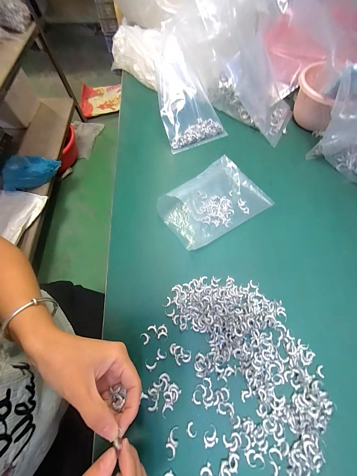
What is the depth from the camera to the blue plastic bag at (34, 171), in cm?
101.7
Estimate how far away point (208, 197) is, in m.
0.362
